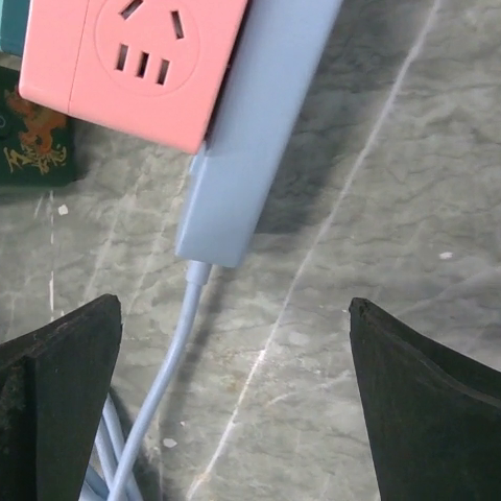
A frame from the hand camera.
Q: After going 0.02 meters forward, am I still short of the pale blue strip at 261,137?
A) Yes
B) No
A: A)
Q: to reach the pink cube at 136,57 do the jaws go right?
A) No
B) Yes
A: A)
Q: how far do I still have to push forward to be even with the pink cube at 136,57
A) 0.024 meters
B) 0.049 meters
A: B)
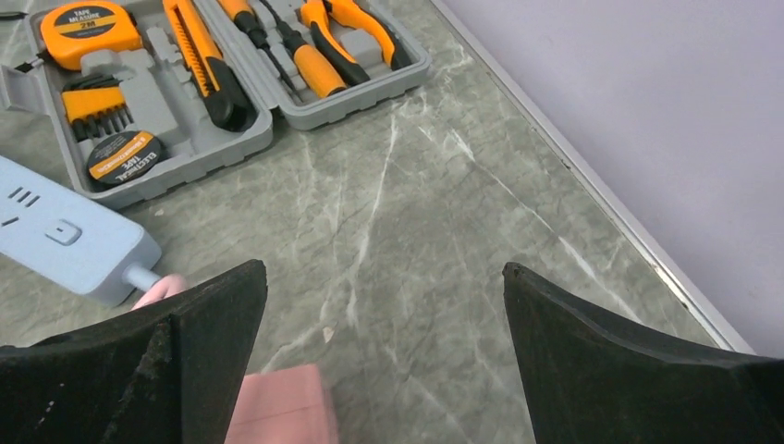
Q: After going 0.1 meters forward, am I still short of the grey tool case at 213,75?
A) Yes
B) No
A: A)
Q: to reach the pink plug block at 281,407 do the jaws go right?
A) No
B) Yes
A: A)
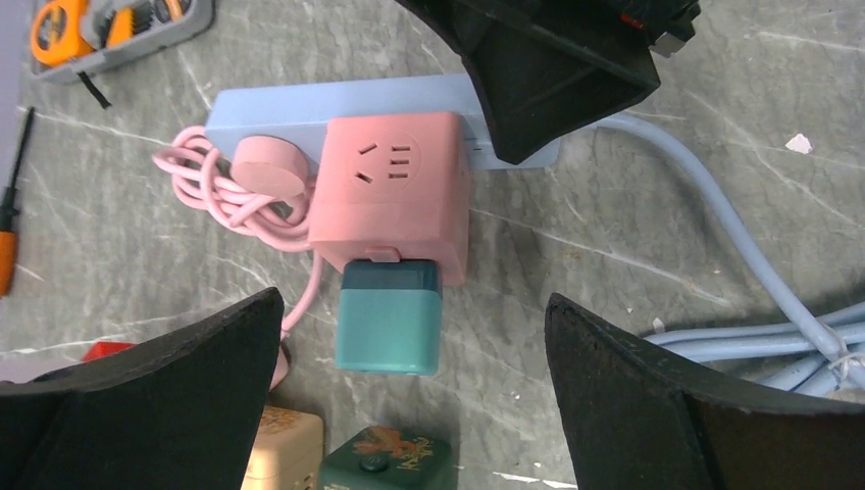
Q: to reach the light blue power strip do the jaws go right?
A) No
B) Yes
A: A)
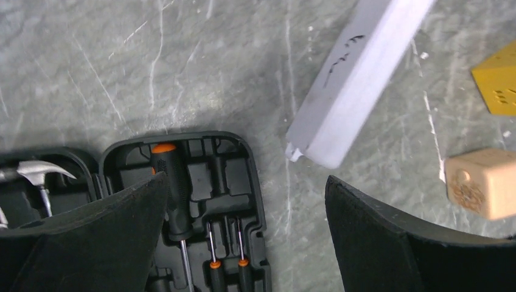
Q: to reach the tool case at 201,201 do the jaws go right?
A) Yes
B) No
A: B)
